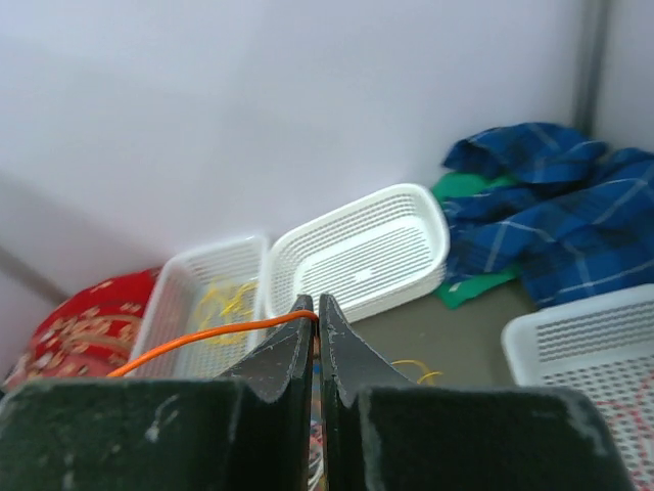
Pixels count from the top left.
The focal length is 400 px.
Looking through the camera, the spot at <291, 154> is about 73.8 cm away.
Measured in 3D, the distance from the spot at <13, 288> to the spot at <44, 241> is 14.2 cm.
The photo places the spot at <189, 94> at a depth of 64.9 cm.
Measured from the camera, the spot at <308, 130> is 70.3 cm away.
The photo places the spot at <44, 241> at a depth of 87.5 cm.
